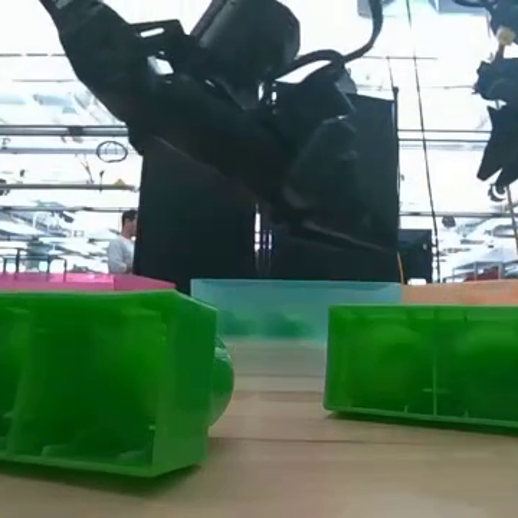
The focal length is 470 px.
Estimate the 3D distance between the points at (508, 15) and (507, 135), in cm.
14.5
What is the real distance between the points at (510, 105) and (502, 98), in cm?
1.1
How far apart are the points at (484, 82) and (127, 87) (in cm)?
40.9
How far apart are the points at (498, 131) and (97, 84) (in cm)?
40.6
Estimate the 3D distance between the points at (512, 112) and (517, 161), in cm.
11.1
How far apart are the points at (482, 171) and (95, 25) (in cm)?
41.5
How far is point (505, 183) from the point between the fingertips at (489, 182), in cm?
3.5
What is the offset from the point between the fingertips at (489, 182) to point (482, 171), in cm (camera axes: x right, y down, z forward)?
-2.3, -0.6, -3.3
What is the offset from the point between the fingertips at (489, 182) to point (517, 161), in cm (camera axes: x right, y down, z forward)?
4.0, -2.7, 1.5
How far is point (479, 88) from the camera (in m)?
0.550
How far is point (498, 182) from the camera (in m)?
0.589
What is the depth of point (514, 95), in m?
0.461
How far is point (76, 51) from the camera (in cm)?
34.7
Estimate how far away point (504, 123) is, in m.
0.506
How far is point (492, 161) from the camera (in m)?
0.520
